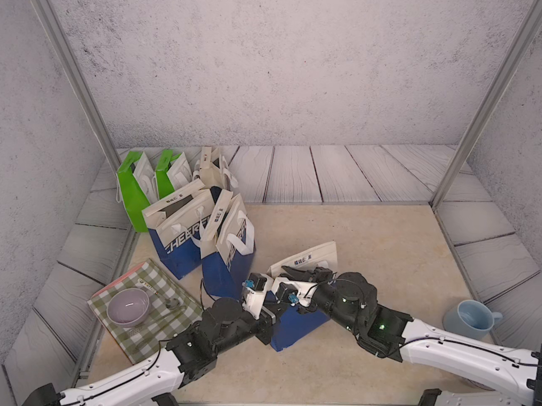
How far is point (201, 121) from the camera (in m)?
1.012
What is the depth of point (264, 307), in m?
0.684
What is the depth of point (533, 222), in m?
0.816
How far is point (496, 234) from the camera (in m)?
0.950
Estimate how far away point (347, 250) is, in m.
1.091
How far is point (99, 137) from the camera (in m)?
1.006
